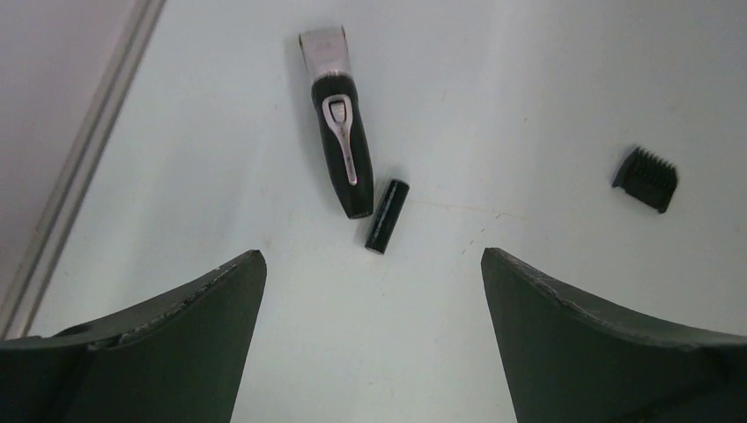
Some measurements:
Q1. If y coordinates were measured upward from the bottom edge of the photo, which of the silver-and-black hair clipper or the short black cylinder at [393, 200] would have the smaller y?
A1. The short black cylinder.

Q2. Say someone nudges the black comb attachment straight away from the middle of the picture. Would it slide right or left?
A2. Right.

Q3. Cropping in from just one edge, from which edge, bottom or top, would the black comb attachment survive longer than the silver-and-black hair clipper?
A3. Top.

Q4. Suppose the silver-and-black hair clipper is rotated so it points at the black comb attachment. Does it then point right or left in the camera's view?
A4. Right.

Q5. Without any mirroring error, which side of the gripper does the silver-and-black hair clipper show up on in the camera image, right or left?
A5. Left.

